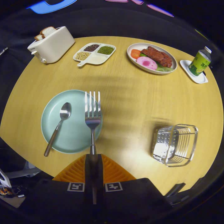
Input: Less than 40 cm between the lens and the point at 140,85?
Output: Yes.
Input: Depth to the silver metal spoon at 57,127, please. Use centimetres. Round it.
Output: Approximately 27 cm.
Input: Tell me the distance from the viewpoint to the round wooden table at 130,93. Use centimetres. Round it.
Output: 30 cm or so.
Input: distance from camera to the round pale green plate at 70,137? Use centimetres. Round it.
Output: It's about 27 cm away.
